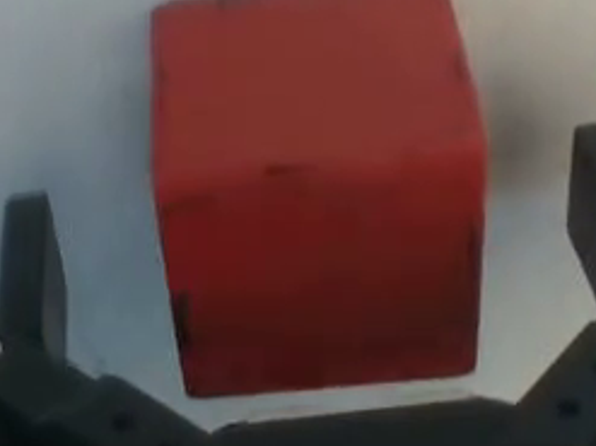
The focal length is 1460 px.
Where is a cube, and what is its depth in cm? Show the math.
Pixel: (319, 210)
Edges: (156, 200), (485, 170)
Size in the image = √((485 − 156)² + (200 − 170)²) = 330 px
Actual size ≈ 4.6 cm
Distance = focal length × actual size ÷ size in the image = 1460 × 4.6 ÷ 330 = 20.4 cm
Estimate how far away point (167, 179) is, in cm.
20.7
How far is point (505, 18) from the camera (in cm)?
25.2
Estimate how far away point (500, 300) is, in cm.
29.9
